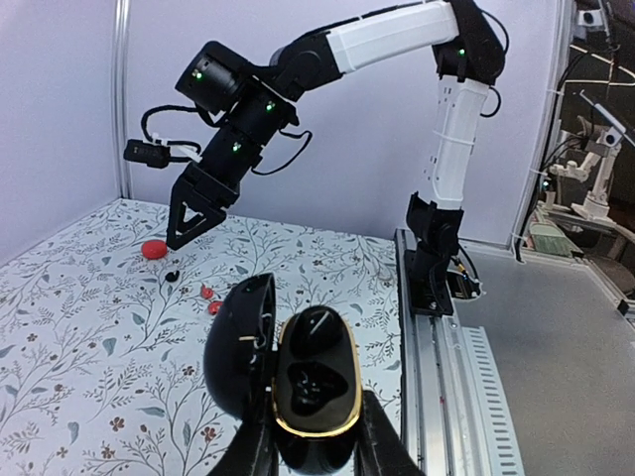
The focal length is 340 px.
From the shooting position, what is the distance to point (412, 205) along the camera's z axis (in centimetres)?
52.1

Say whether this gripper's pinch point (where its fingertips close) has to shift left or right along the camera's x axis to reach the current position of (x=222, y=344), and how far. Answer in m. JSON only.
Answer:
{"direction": "left", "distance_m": 0.022}

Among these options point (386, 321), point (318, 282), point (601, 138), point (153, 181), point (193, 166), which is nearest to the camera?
point (193, 166)

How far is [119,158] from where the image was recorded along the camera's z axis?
79.5 centimetres

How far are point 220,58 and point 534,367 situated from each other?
0.55m

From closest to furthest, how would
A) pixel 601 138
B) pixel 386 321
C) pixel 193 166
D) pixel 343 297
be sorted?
pixel 193 166 → pixel 386 321 → pixel 343 297 → pixel 601 138

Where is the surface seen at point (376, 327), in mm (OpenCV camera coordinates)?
(85, 130, 449)

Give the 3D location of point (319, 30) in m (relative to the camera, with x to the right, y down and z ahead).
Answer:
(0.006, -0.222, 0.325)

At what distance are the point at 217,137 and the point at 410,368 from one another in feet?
1.15

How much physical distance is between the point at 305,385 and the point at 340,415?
1.2 centimetres

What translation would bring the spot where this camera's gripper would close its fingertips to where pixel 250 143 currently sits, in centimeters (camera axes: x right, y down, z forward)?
(-7.0, -15.0, 26.2)

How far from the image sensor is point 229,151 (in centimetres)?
35.1

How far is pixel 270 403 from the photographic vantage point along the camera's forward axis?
7.1 cm

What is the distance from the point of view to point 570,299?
0.53 meters

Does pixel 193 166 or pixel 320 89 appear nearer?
pixel 193 166

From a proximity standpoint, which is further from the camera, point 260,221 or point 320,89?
point 260,221

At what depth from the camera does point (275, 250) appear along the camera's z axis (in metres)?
0.62

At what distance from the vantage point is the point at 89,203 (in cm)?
71.7

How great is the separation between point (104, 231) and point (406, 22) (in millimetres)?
665

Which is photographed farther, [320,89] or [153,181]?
[153,181]

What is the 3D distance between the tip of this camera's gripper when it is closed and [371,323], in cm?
37.9

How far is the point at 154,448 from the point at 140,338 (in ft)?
0.53

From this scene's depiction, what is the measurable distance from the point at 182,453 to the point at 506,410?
1.153ft

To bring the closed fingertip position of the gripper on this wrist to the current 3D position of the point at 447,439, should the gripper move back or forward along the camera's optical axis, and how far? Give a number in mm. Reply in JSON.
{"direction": "forward", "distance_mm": 194}

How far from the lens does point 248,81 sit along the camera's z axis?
334 millimetres

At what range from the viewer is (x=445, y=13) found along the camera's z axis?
1.096 feet

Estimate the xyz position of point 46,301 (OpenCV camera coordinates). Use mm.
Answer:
(-409, 105, 397)
